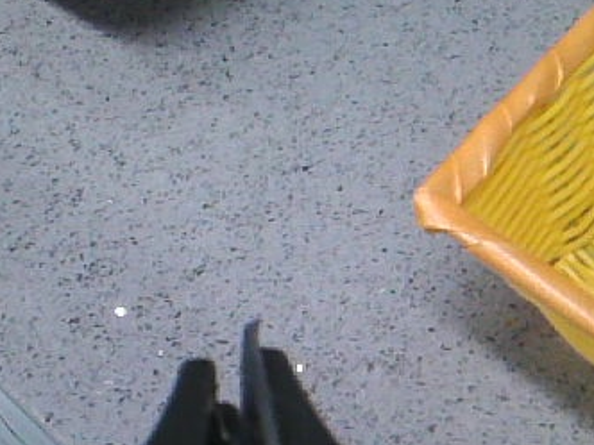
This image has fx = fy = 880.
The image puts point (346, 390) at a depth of 0.325m.
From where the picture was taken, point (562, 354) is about 0.333m away.
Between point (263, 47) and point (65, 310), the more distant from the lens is point (263, 47).
